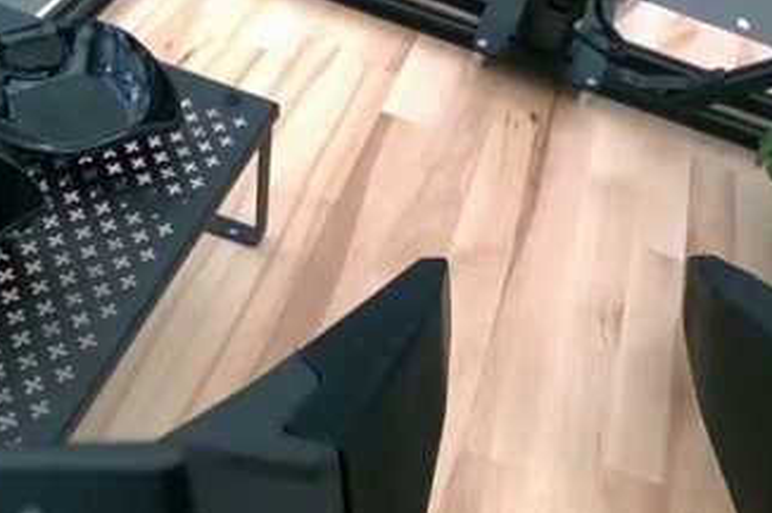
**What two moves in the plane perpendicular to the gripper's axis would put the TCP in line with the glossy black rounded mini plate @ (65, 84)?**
left: 23.3 cm; down: 3.9 cm

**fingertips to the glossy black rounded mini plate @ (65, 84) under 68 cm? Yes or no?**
yes

